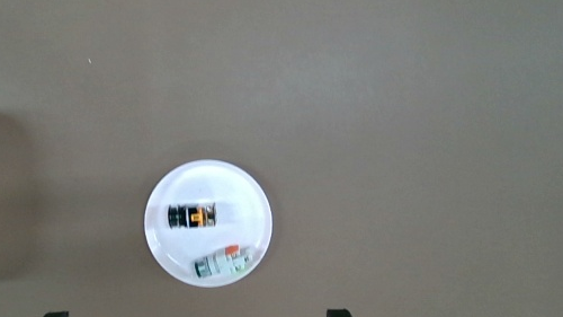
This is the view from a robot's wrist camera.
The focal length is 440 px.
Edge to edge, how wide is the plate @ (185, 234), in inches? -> 7.3 inches.
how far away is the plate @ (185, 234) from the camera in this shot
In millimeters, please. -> 645 millimeters.
